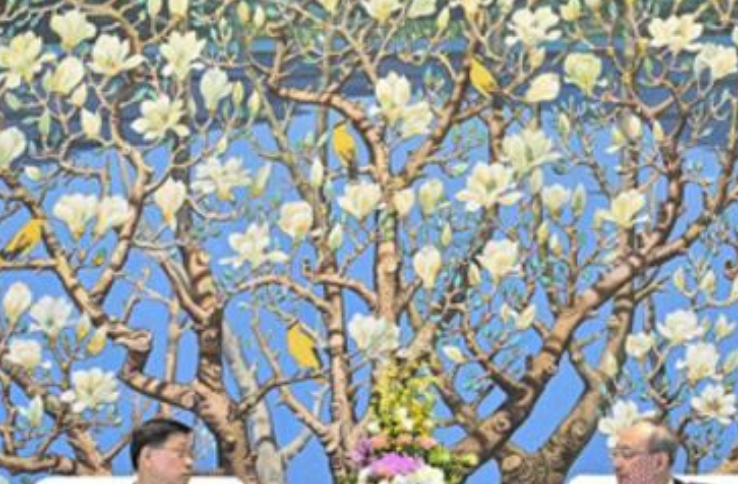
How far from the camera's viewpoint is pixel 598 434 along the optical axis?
9445mm

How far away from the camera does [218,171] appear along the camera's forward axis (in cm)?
940

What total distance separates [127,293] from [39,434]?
23.8 inches

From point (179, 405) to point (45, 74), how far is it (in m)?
1.31

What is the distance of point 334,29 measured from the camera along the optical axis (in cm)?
951

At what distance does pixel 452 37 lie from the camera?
9487 millimetres

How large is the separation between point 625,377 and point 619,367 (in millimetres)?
44

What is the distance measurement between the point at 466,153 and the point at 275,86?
29.2 inches

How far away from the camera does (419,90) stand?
9473 millimetres

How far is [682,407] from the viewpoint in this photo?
9.41 meters

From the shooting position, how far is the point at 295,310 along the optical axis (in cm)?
946

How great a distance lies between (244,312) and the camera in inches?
373

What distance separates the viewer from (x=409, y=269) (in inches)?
372

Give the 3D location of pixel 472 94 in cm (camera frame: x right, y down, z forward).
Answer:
(38, -54, 945)

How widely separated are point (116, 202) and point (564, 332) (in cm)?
170

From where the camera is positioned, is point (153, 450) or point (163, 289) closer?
point (153, 450)

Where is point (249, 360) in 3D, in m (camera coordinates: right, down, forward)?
(-0.44, 0.44, 9.47)

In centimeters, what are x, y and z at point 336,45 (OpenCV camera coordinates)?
(-12, -72, 951)

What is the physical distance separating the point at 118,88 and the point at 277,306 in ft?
3.24

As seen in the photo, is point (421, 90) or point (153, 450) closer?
point (153, 450)

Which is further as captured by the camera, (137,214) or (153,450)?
(137,214)
